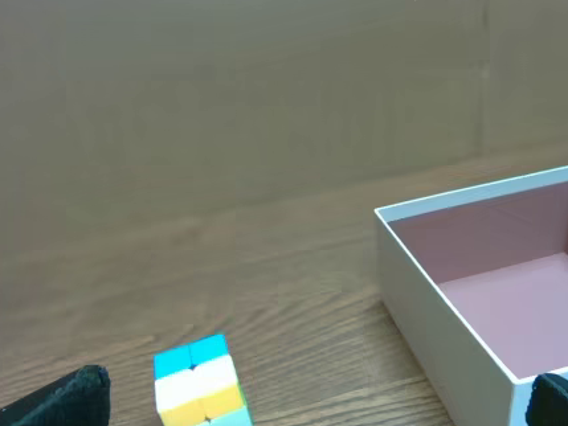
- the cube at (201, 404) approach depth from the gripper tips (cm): 11.7
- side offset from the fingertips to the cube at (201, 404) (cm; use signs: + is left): 7.3
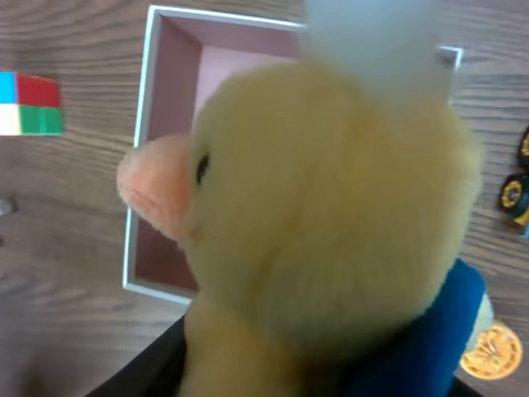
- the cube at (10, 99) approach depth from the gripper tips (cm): 22.2
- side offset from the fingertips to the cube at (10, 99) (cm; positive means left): 22.3
